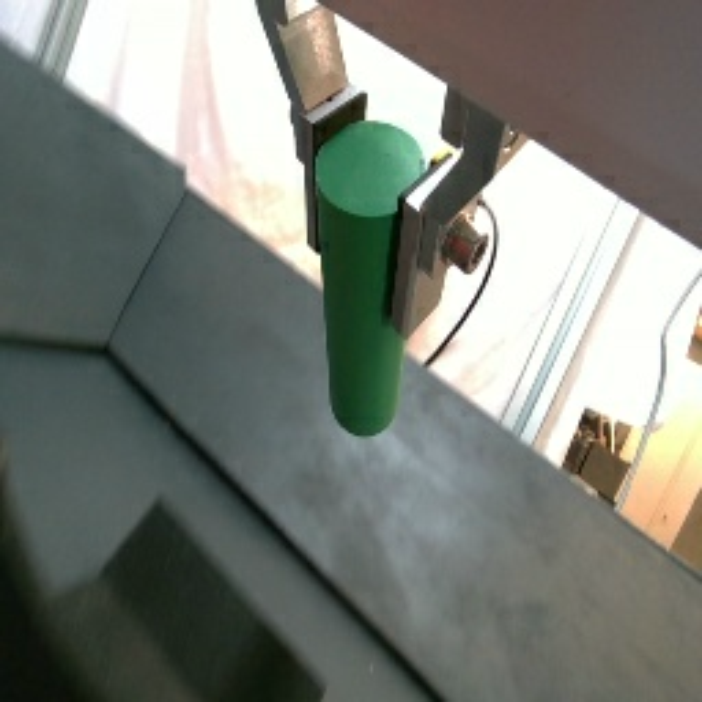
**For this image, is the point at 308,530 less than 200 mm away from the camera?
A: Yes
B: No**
B

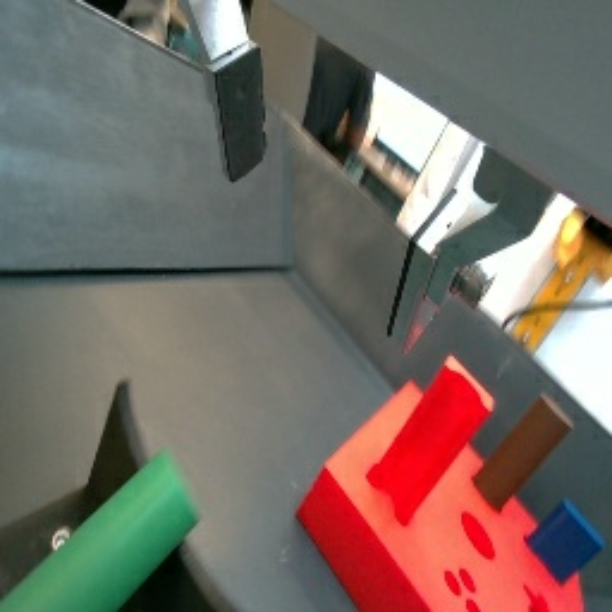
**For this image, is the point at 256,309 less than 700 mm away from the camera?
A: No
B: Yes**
B

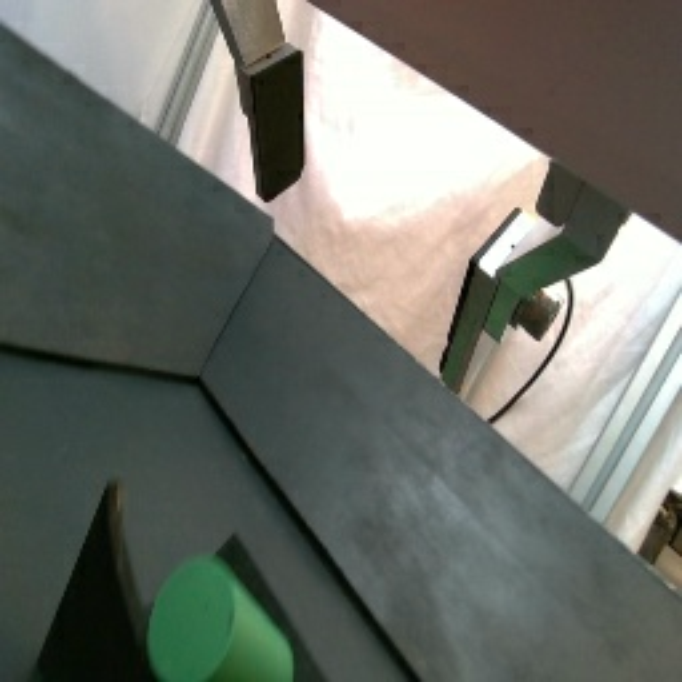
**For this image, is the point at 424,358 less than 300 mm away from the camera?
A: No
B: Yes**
A

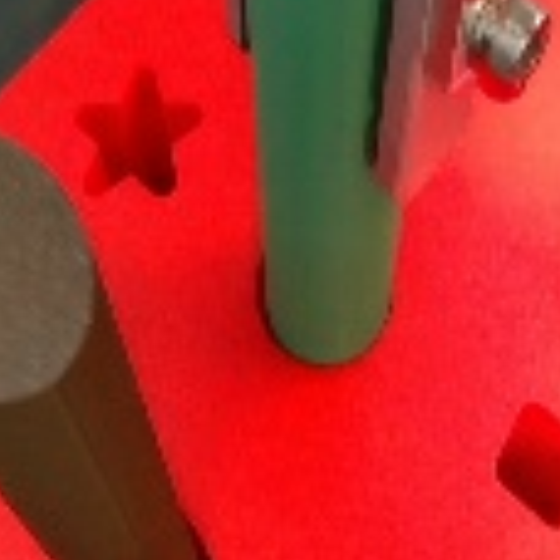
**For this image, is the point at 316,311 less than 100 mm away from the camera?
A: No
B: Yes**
A

